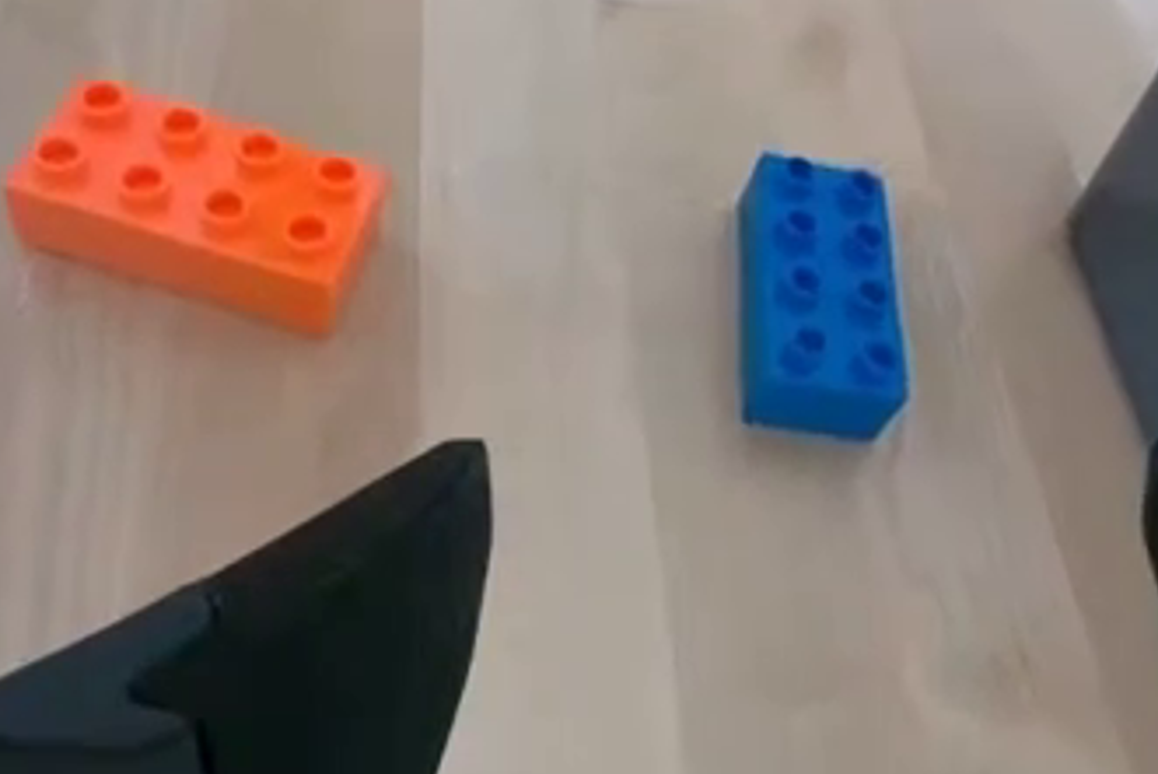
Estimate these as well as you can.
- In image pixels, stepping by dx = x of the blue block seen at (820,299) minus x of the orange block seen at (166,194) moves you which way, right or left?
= right
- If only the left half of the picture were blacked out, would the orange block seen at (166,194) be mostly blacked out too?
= yes
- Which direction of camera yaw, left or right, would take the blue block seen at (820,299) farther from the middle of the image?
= left
